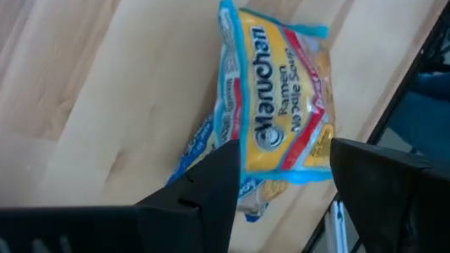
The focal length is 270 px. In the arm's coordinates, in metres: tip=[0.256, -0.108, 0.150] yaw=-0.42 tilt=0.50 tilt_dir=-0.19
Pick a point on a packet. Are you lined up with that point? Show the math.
Packet: pixel (273, 107)
Where the gripper would land: (193, 90)
Offset right in the image ≈ 0.036 m
Offset up in the image ≈ -0.002 m
Image right, in the arm's axes = (cos(yaw), sin(yaw)) = (cos(-0.42), sin(-0.42)) = (0.913, -0.408)
Image up, in the arm's axes = (-sin(yaw), cos(yaw)) = (0.408, 0.913)
Move = offset right × image right + offset up × image up = 0.036 × (0.913, -0.408) + (-0.002) × (0.408, 0.913) = (0.032, -0.017) m
Goal = tip + move = (0.256, -0.108) + (0.032, -0.017) = (0.288, -0.125) m
Distance to move = √(0.032² + (-0.017)²) = 0.036 m
Lined up (within 0.02 m)? 0.036 ≥ 0.02, so no
